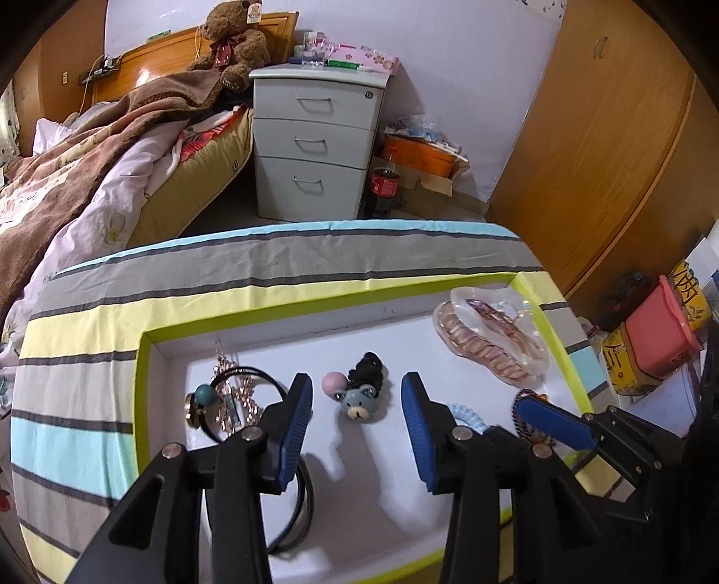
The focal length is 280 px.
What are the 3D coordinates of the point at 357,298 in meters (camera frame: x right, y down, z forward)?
(0.001, -0.007, 0.167)

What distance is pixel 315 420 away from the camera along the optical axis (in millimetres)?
145

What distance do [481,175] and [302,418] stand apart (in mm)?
1395

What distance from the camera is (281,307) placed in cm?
15.2

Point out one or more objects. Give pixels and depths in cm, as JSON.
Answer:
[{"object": "grey bear charm", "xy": [362, 395], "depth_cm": 13.8}, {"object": "striped-cloth tabletop", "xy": [270, 265], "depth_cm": 20.6}, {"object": "teal bead", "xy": [205, 400], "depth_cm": 12.5}]

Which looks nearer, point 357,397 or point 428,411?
point 428,411

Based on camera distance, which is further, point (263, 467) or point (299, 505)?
point (299, 505)

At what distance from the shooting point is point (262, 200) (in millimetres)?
923

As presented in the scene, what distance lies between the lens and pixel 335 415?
5.85 inches

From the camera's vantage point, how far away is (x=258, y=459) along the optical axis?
7.0 cm

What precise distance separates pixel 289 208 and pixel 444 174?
615mm

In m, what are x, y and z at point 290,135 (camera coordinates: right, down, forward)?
(-0.199, -0.534, 0.711)

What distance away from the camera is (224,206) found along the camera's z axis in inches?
38.17

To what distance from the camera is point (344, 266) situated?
218mm

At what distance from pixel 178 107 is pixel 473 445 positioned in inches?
36.24

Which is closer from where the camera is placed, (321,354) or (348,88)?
(321,354)

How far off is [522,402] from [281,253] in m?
0.206

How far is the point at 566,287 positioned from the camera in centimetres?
57.8
